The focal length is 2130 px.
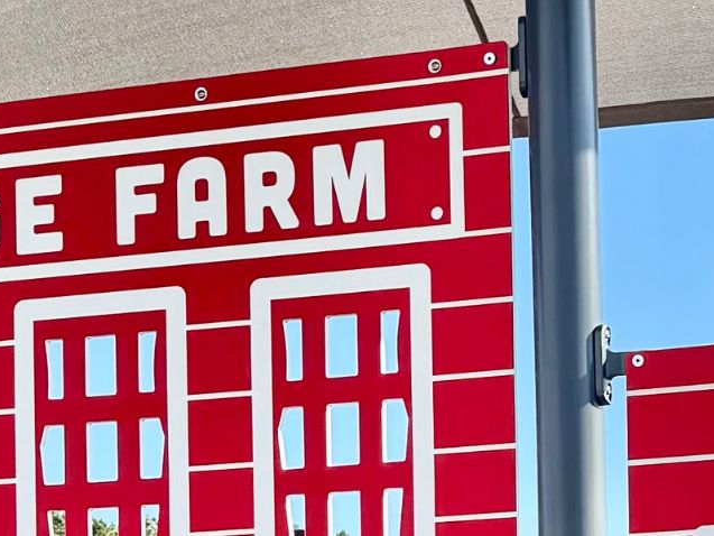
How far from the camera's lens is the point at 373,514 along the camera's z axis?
2.39 m

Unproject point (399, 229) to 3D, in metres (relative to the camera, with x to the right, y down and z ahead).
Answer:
(0.05, -0.04, 2.41)

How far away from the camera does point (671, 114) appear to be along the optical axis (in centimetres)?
658

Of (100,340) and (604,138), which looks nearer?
(100,340)

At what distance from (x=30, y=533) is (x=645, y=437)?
751 millimetres

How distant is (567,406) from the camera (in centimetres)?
230

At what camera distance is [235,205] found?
8.28ft

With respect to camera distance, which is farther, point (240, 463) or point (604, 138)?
point (604, 138)

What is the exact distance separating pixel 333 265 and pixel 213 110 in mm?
242

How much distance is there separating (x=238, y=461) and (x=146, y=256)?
0.28m

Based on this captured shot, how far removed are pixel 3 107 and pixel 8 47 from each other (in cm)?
389

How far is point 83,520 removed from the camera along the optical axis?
2542 millimetres

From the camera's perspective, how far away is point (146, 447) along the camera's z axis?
249cm

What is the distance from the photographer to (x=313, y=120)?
2468 mm

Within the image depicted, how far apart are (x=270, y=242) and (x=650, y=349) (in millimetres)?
472

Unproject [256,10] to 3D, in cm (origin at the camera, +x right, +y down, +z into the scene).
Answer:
(-30, -77, 641)

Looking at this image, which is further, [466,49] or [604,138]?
[604,138]

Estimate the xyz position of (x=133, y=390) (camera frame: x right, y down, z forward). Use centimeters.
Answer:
(-26, 14, 252)

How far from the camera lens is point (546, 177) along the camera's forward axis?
7.73 feet

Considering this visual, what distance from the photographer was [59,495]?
254 cm

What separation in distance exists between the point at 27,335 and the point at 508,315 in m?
0.61
